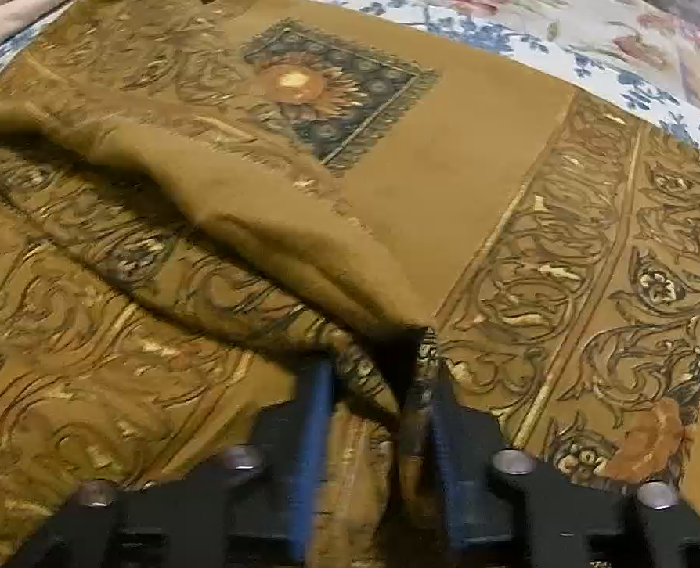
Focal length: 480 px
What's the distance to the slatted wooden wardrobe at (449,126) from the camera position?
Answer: There isn't a slatted wooden wardrobe in this view.
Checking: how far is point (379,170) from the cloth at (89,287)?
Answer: roughly 0.116 m
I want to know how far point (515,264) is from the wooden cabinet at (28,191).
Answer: This photo doesn't show any wooden cabinet.
